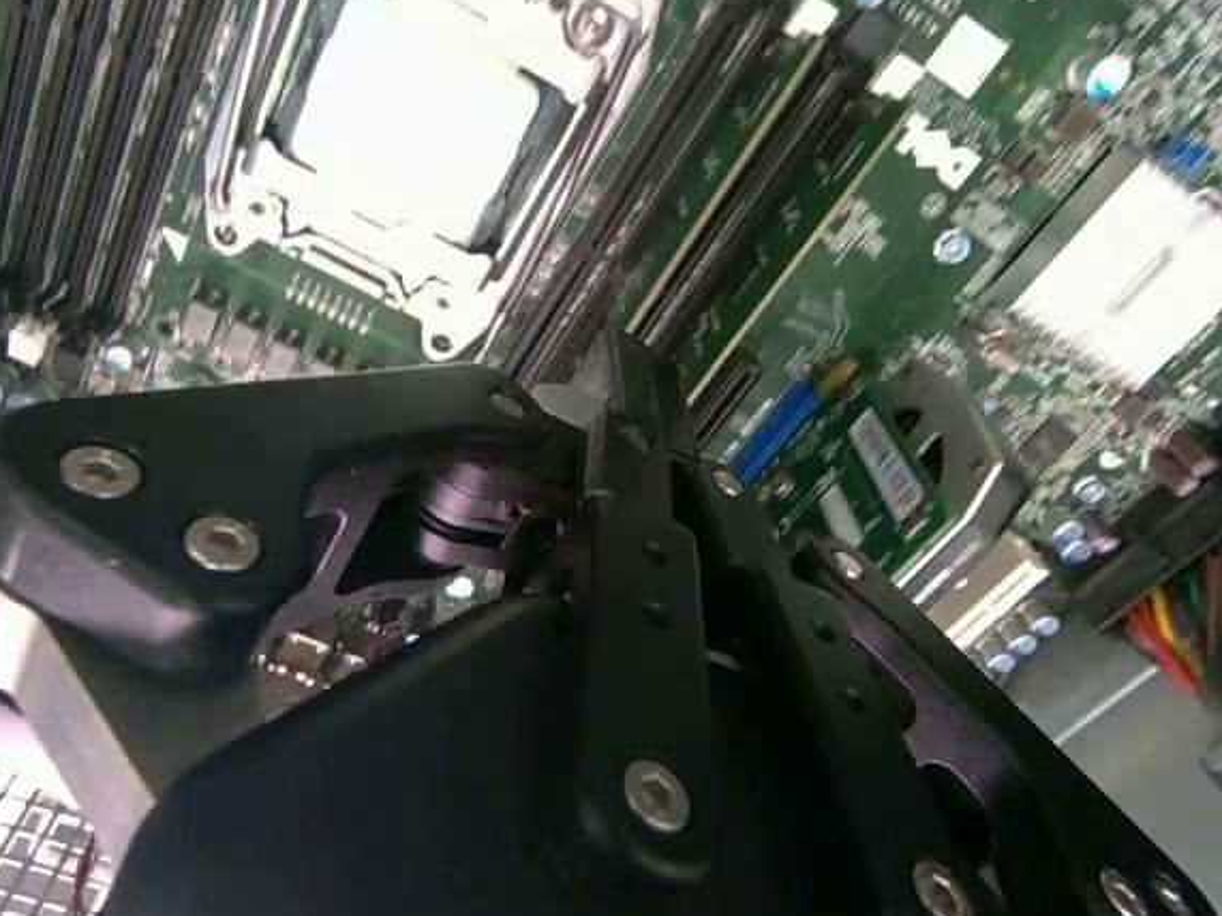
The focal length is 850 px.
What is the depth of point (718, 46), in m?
0.174
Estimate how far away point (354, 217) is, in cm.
19.0
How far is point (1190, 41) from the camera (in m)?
0.175
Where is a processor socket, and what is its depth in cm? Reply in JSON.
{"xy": [452, 78], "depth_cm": 17.3}
